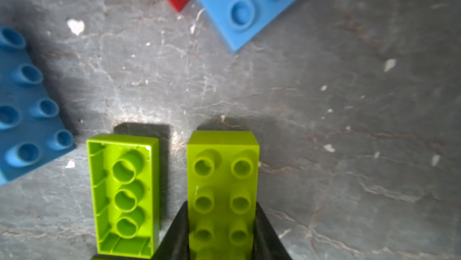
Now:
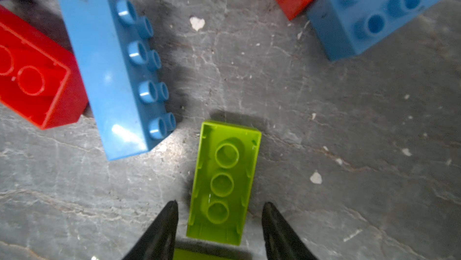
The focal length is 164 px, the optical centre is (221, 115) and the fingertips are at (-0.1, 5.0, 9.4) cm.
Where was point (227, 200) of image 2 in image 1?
[133, 215]
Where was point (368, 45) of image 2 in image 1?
[246, 36]
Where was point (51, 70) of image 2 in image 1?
out of view
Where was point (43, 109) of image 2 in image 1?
out of view
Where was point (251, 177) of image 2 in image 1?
[151, 192]
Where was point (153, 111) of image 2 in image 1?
[26, 134]
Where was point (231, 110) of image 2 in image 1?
[133, 119]
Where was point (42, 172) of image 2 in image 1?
out of view
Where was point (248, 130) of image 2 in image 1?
[137, 145]
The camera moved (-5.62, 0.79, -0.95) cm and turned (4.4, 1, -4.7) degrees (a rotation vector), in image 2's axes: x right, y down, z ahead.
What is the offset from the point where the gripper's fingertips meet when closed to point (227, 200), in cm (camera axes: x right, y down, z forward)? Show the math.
Same point in image 1: (133, 215)
Lens distortion: small
Corrected for the turn = (133, 215) rotated by (-4.4, -1, 4.7) degrees = (116, 226)
Parallax in x = 116 - 227 = -111 px
Pixels from centre = 116 - 221 = -105 px
Depth = (focal length * move right - pixels from centre * move ahead) / parallax = (164 * (-5.62) - (-105) * (-0.95)) / (-111) = (-921.68 - 99.75) / (-111) = -1021.43 / (-111) = 9.2 cm
Right of the camera: about 0.4 cm
Down from the camera: about 4.4 cm
From the fingertips = (right, down, depth) - fingertips = (0.4, 4.4, 9.2) - (-0.1, 5.0, 9.4) = (0.5, -0.6, -0.2) cm
Between the fingers? yes
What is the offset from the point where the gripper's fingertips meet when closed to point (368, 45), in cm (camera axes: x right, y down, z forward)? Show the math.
Same point in image 1: (246, 36)
Lens distortion: small
Corrected for the turn = (246, 36) rotated by (-4.4, -1, 4.7) degrees = (248, 53)
Parallax in x = 248 - 368 = -120 px
Pixels from centre = 248 - 221 = 27 px
Depth = (focal length * move right - pixels from centre * move ahead) / parallax = (164 * (-5.62) - 27 * (-0.95)) / (-120) = (-921.68 - (-25.65)) / (-120) = -896.03 / (-120) = 7.5 cm
Right of the camera: about 6.7 cm
Down from the camera: about -3.0 cm
From the fingertips = (right, down, depth) - fingertips = (6.7, -3.0, 7.5) - (-0.1, 5.0, 9.4) = (6.8, -8.0, -1.9) cm
Between the fingers? no
